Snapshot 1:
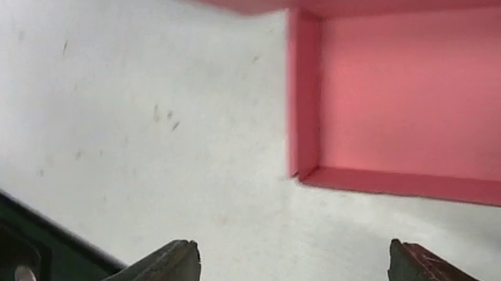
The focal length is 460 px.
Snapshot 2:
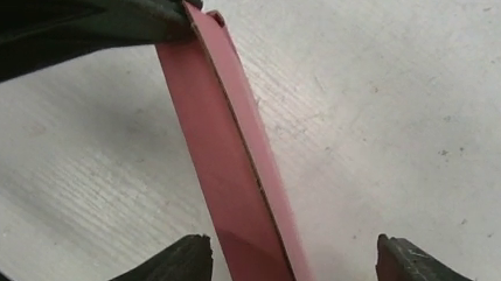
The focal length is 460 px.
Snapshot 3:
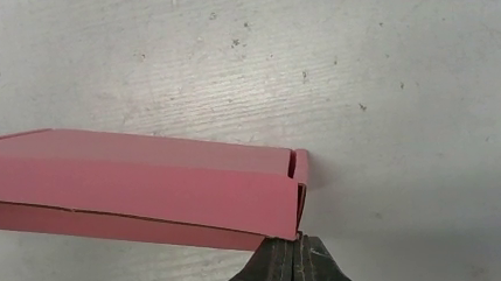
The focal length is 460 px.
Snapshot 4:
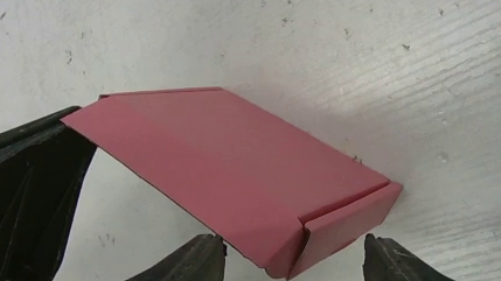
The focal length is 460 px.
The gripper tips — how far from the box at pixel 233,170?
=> roughly 4.0cm
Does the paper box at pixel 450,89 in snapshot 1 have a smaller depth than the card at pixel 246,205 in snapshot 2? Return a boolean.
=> false
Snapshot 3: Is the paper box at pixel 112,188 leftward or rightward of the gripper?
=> left
